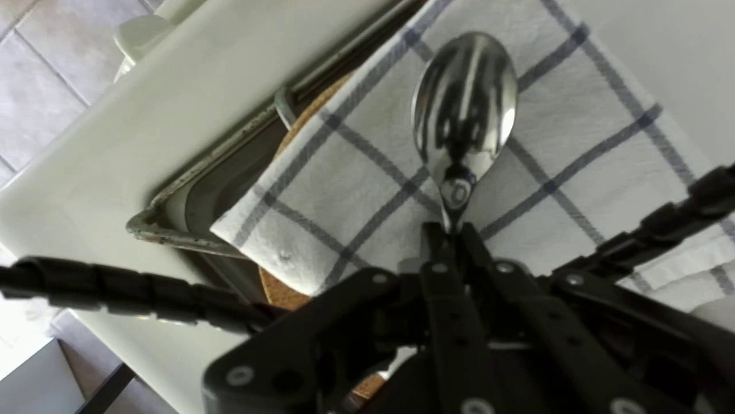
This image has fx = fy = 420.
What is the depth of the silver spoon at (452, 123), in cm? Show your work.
True span ~ 3.4 cm
Edge pixels: (411, 103), (501, 148)
Span in pixels = sqrt((501 - 411)**2 + (148 - 103)**2) = 101 px
Distance from the camera = focal length * true span / span in pixels = 420 * 3.4 / 101 = 14.1 cm
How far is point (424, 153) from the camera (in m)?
0.145
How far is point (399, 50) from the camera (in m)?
0.139
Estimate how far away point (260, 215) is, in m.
0.163
